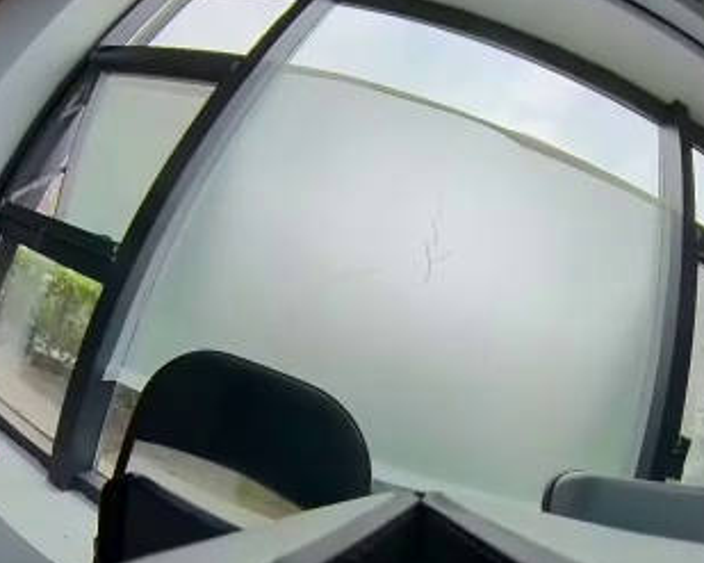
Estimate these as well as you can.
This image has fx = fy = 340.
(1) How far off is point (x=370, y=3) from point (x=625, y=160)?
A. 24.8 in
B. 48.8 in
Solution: B
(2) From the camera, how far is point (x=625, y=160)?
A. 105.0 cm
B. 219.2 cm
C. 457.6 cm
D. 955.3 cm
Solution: A
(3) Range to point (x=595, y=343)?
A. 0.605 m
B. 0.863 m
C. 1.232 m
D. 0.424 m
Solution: B
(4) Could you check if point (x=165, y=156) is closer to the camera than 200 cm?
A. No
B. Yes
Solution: B
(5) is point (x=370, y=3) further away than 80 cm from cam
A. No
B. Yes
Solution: B
